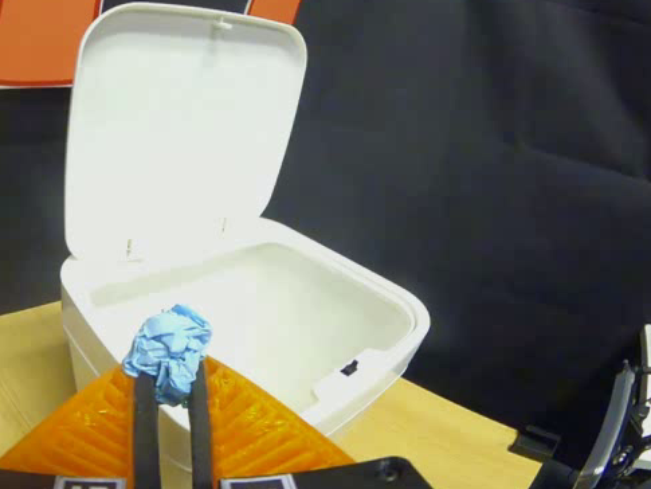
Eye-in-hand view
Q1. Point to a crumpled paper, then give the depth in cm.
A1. (167, 349), 12.3 centimetres

